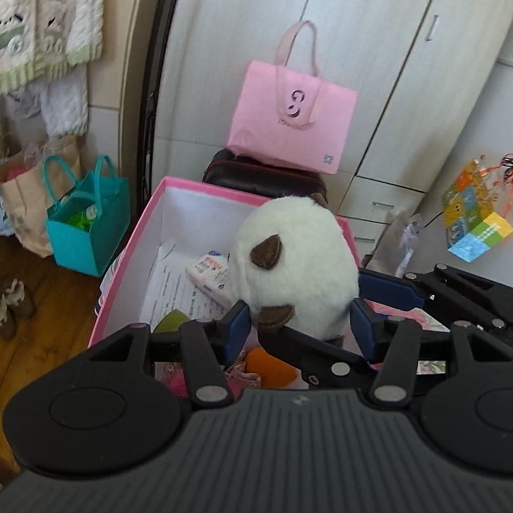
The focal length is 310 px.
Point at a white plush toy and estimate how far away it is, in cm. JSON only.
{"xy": [296, 265], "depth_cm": 13.5}
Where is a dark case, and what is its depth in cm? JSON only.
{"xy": [263, 175], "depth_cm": 81.3}
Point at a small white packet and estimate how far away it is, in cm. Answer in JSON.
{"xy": [210, 275], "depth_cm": 30.5}
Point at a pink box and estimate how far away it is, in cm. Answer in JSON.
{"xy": [141, 232], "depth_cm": 22.8}
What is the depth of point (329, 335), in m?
0.14
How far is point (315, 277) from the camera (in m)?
0.14
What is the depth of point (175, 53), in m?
0.69
